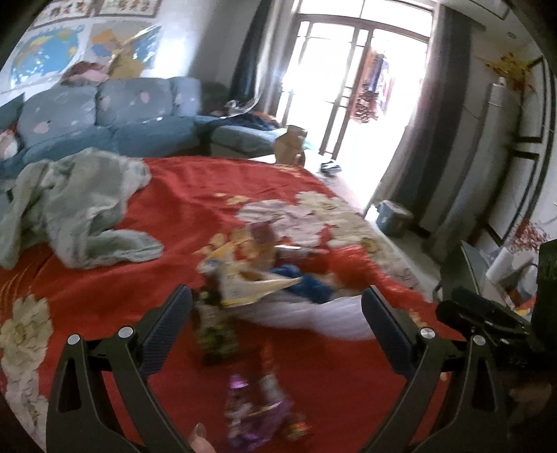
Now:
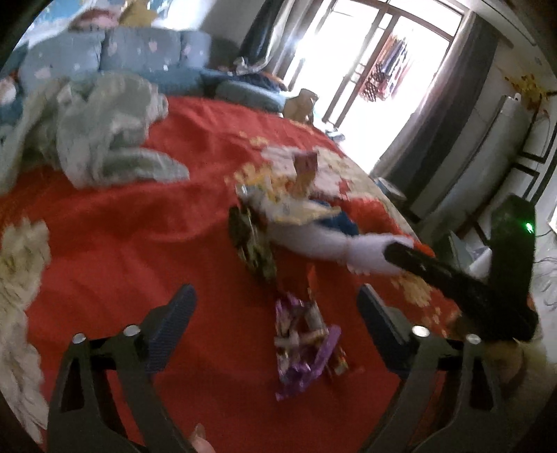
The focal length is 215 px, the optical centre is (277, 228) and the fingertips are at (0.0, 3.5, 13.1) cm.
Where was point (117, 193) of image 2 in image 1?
[100, 275]
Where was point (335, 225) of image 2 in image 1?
[301, 291]
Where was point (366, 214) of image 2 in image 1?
[343, 267]
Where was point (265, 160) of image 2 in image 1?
[239, 223]
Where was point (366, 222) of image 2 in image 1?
[344, 275]
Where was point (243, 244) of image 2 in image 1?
[201, 325]
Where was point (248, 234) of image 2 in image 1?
[205, 315]
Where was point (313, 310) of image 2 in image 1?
[267, 383]
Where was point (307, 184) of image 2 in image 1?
[270, 251]
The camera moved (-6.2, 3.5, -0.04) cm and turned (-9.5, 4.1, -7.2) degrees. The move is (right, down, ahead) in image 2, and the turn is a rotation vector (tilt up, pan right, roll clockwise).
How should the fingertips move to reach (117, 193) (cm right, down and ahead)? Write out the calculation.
In image 1: (100, 275)
Lens distortion: too large to triangulate
Depth by eye ≈ 17.0 cm
Right of the camera ≈ -16.1 cm
Down from the camera ≈ -3.5 cm
Offset = (right, down, depth) - fingertips = (-16.1, -3.5, 17.0) - (0.0, 3.5, 13.1) = (-16.1, -7.0, 3.9) cm
Would the fingertips close on that exact spot? no
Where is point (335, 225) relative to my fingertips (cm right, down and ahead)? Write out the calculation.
In image 1: (301, 291)
Lens distortion: small
Without the rotation = (301, 291) rotated by (9.5, -4.1, 7.2) degrees = (279, 255)
Disparity in x = 279 - 335 = -56 px
Pixels from centre = 279 - 277 = 2 px
Depth = (focal length · move right - pixels from centre · move ahead) / disparity = (215 · (-6.2) - 2 · (-0.04)) / (-56) = (-1333 - (-0.08)) / (-56) = -1332.92 / (-56) = 23.8 cm
Right of the camera ≈ 6.7 cm
Down from the camera ≈ -0.3 cm
Offset = (right, down, depth) - fingertips = (6.7, -0.3, 23.8) - (0.0, 3.5, 13.1) = (6.7, -3.8, 10.7) cm
Would the fingertips close on that exact spot? no
